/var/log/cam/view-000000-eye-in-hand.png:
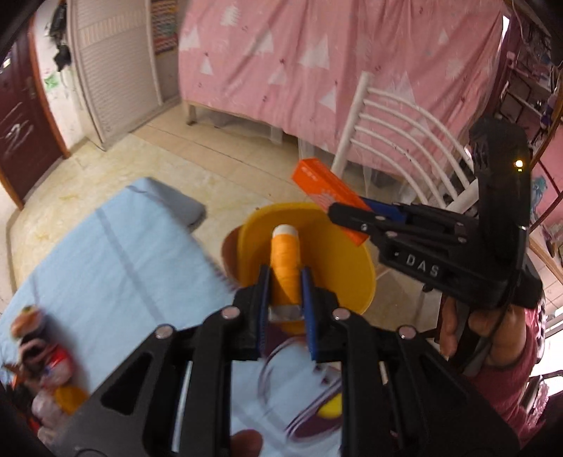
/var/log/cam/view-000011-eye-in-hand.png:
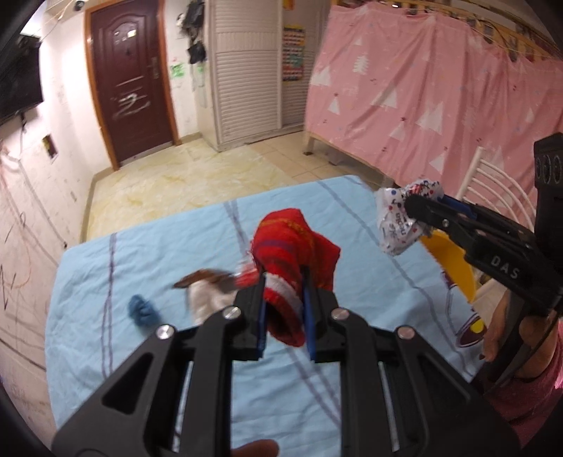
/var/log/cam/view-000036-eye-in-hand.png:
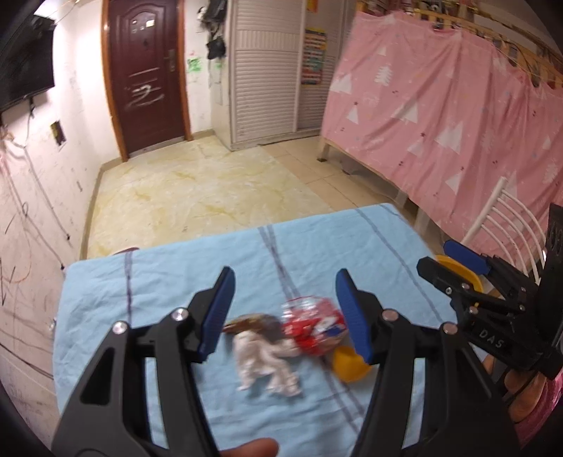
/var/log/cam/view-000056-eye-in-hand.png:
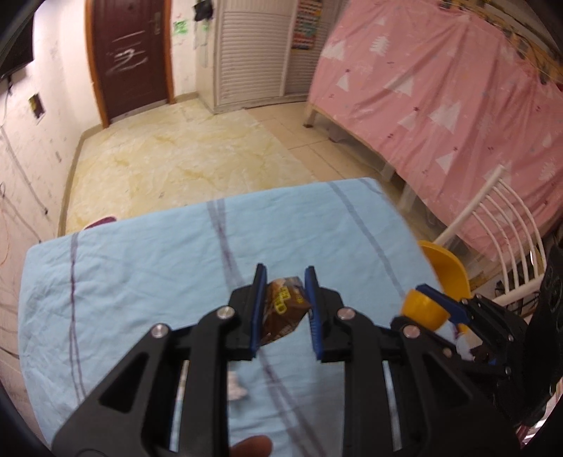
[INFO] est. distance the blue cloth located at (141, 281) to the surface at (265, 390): 15.5 centimeters
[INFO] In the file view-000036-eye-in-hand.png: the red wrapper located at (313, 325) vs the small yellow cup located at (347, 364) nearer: the small yellow cup
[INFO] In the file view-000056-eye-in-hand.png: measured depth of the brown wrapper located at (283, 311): 8.9 centimeters
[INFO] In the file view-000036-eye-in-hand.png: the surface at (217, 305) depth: 8.2 centimeters
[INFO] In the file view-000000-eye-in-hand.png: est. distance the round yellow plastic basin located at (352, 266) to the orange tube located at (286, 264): 30.7 centimeters
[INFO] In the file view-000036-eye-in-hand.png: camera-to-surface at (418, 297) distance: 23.7 centimeters
